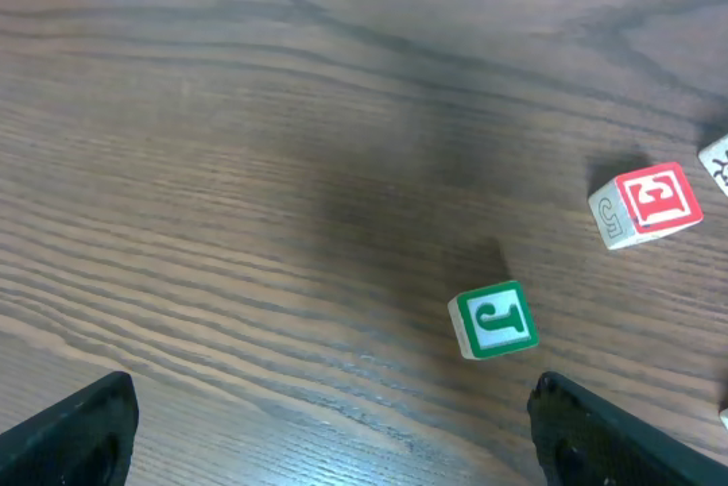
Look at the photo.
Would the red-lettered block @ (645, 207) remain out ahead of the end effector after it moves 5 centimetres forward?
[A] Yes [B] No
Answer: A
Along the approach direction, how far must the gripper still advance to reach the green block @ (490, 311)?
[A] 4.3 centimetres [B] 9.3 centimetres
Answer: B
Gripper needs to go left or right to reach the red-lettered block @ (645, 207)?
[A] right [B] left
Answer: A
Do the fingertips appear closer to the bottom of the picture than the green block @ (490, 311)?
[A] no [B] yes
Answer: B
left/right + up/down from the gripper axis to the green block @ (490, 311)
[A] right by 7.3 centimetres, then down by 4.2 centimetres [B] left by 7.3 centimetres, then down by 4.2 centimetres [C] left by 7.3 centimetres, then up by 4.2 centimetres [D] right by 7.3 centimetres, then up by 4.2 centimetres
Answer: A
